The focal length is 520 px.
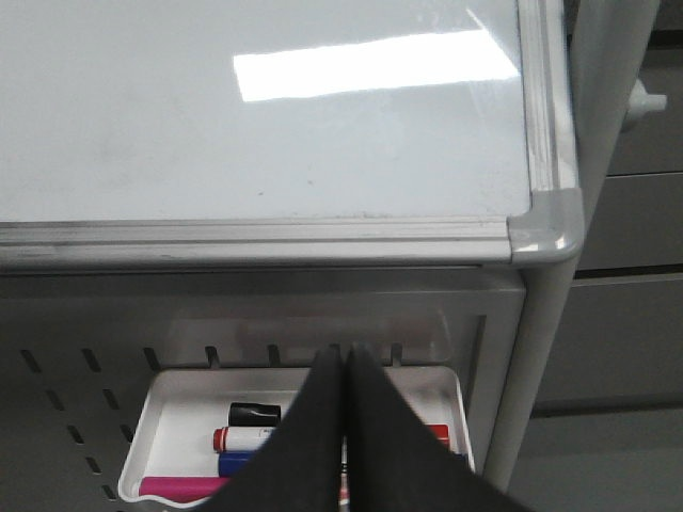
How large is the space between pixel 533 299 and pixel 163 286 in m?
0.20

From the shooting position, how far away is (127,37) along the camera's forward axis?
0.24 m

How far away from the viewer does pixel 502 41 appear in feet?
0.78

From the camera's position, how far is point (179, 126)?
23.5 cm

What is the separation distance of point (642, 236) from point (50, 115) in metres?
0.80

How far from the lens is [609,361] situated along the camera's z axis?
0.97 meters

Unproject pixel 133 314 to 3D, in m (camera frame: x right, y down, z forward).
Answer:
(-0.123, 0.040, 0.306)

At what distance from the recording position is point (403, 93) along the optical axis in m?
0.24

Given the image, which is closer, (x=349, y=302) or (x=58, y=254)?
(x=58, y=254)

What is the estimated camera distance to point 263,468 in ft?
0.23

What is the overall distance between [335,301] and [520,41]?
6.18 inches

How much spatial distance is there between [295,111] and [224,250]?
0.07 m

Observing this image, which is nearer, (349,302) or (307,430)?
(307,430)

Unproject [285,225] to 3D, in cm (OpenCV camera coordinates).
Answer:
(-2.6, -0.8, 22.3)

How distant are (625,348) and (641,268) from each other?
187 mm

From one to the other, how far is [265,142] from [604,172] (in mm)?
153

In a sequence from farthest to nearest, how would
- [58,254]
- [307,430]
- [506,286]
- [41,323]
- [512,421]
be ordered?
[512,421]
[41,323]
[506,286]
[58,254]
[307,430]

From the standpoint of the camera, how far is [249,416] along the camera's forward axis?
334 mm

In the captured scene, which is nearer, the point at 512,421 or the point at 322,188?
the point at 322,188

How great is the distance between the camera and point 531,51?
234mm

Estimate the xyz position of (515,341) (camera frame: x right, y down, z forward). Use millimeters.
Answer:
(101, 58, 312)

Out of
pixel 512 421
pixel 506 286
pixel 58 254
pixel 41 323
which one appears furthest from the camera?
pixel 512 421

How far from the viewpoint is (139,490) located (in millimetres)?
296
